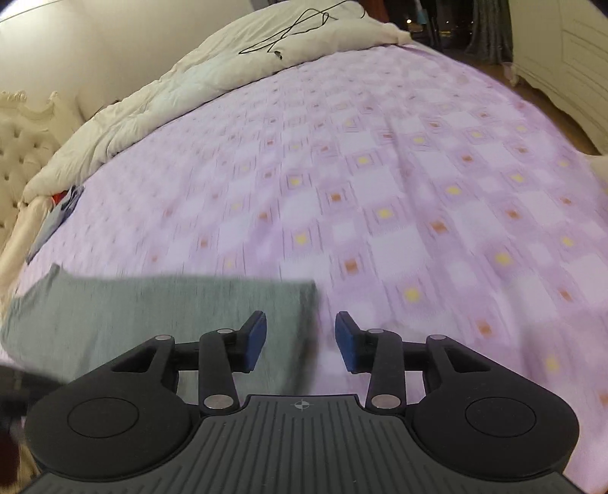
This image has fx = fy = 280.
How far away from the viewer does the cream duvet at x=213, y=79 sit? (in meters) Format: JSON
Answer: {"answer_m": 0.694}
